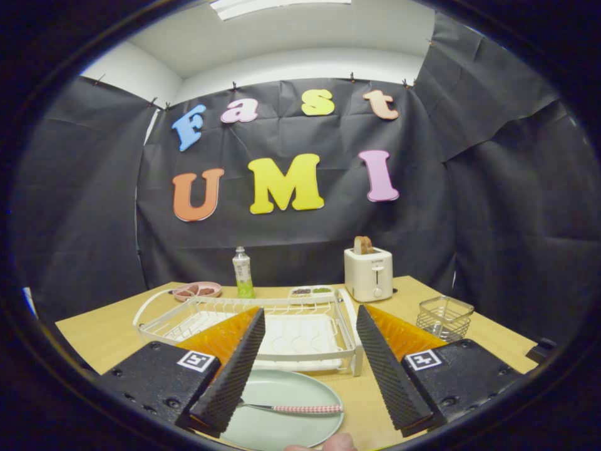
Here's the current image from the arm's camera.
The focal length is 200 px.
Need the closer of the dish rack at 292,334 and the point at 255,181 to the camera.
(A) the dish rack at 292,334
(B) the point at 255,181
A

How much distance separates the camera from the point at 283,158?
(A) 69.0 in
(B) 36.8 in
B

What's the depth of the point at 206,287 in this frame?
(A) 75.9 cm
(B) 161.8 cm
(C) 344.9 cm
A

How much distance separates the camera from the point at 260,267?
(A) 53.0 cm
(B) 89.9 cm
B

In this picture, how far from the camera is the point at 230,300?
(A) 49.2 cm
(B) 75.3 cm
A

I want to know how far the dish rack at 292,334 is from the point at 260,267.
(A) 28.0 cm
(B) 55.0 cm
B

